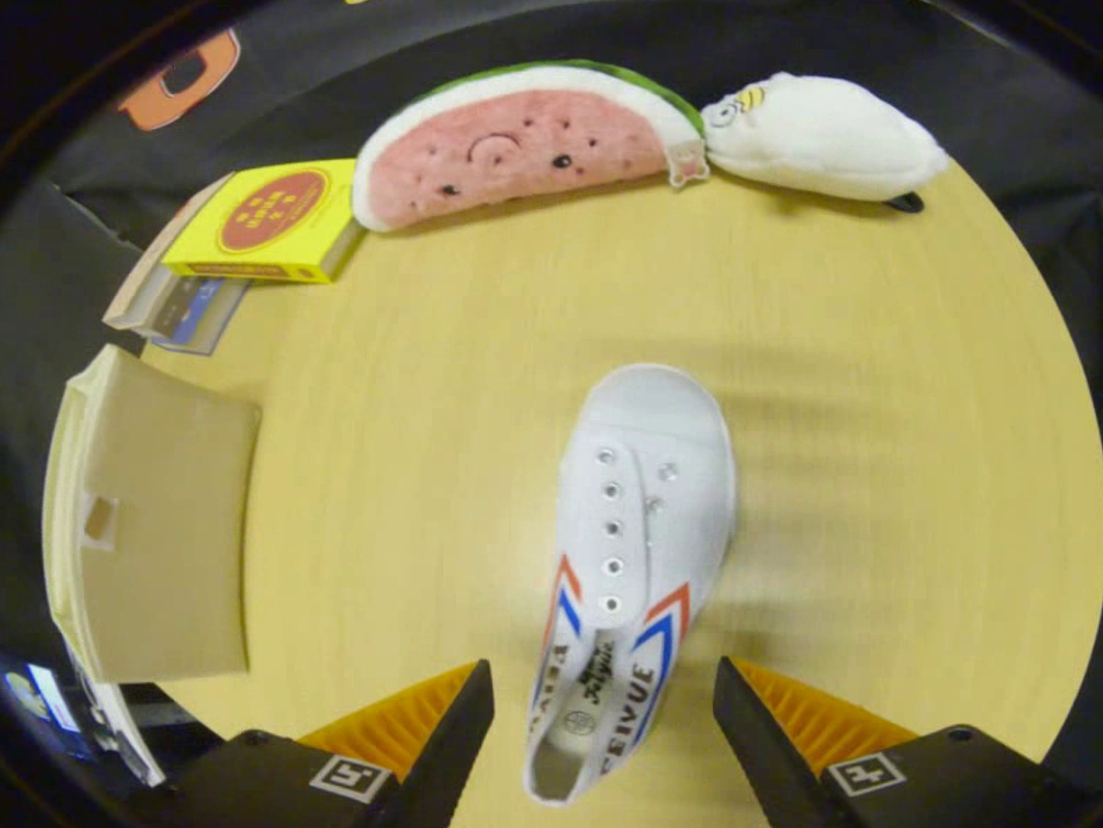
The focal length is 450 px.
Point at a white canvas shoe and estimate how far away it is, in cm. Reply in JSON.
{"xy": [591, 729], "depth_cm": 17.1}
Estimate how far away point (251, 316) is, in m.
0.346
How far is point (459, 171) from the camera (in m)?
0.252
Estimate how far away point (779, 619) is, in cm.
21.6
